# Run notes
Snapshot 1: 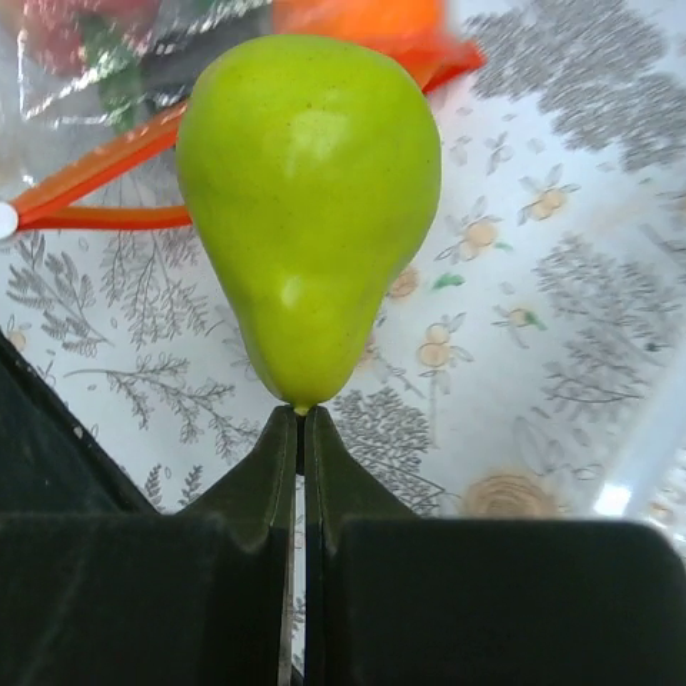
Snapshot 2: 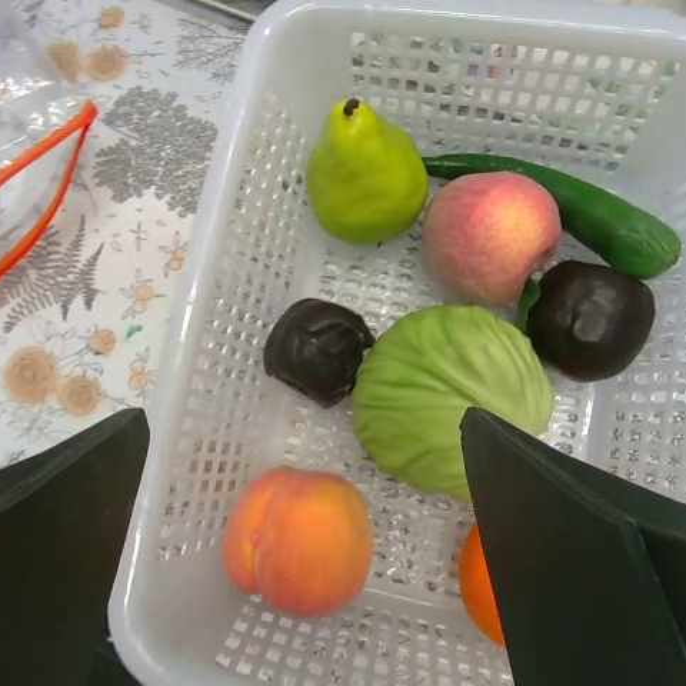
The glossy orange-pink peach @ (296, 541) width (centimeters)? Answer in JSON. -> {"estimate_cm": 7.4}
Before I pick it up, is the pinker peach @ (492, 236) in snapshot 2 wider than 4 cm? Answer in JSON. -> {"estimate": true}
